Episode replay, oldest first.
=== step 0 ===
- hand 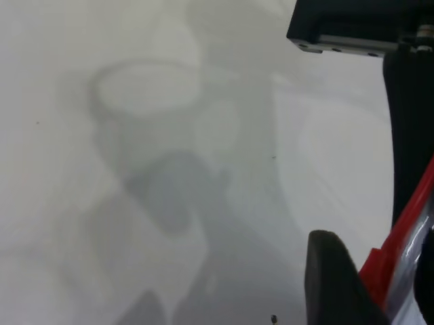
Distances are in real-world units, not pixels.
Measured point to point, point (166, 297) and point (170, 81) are 15.9 centimetres apart.
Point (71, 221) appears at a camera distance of 23.6 centimetres.
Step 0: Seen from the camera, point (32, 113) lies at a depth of 25.5 centimetres.
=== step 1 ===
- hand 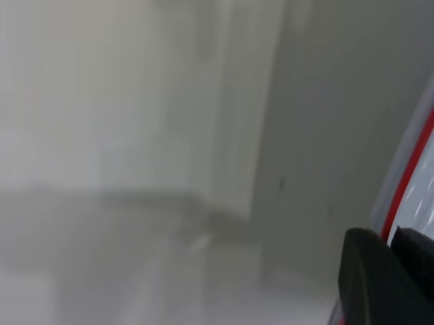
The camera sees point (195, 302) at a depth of 19.6 centimetres.
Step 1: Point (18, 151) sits 18.0 centimetres from the camera.
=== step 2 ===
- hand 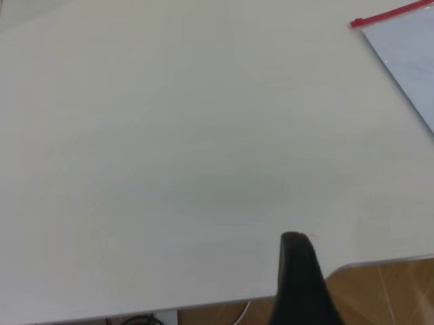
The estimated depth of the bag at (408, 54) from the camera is 58.7 centimetres.
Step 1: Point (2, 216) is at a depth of 17.5 centimetres.
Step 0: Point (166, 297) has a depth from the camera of 23.9 centimetres.
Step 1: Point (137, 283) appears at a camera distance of 19.0 centimetres.
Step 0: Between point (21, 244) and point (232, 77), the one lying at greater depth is point (232, 77).
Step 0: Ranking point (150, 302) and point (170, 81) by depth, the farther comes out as point (170, 81).
